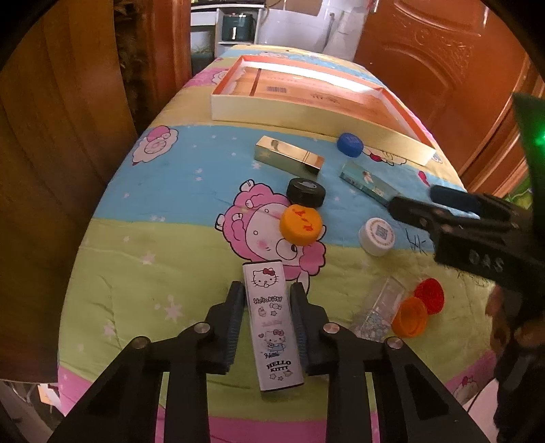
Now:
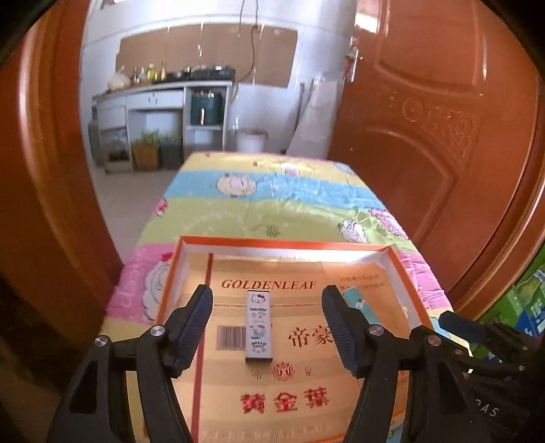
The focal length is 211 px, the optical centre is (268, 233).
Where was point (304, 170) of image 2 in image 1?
[326, 59]
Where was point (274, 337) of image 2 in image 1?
[300, 93]
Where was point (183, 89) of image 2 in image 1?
[216, 10]
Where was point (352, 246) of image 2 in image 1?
[354, 77]
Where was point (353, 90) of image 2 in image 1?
[375, 18]
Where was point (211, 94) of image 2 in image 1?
[243, 15]
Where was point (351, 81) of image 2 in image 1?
[374, 11]
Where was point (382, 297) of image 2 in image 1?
[376, 106]
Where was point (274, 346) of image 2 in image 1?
[300, 95]
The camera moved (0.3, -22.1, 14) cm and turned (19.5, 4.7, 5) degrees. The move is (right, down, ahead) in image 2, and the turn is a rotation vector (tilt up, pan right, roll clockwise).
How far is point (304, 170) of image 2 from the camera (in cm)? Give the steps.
Same point in image 1: (326, 59)
Lens distortion: too large to triangulate
Depth by eye ≈ 54.1 cm
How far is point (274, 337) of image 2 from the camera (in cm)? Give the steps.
Same point in image 1: (300, 93)
Lens distortion: too large to triangulate
Depth by eye ≈ 19.4 cm
